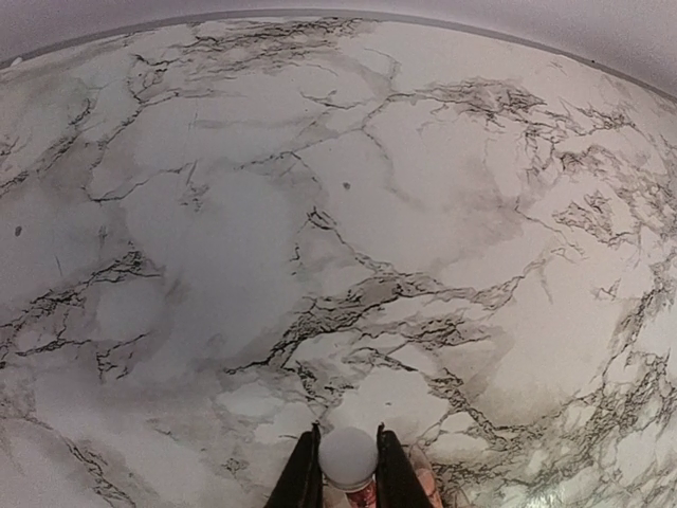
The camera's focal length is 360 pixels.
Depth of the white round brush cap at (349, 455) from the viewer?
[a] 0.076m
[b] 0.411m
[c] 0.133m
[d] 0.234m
a
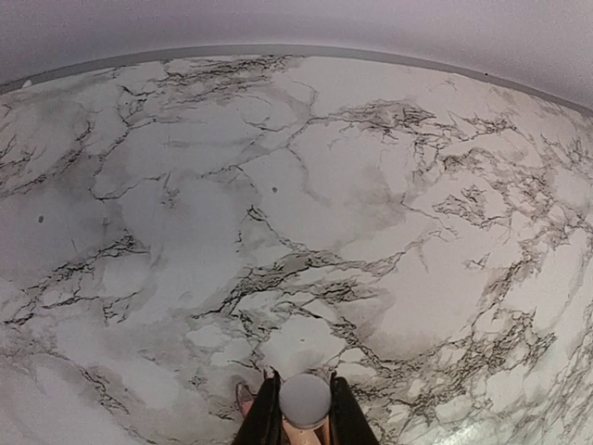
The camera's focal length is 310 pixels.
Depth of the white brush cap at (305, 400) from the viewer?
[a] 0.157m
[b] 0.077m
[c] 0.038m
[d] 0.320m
b
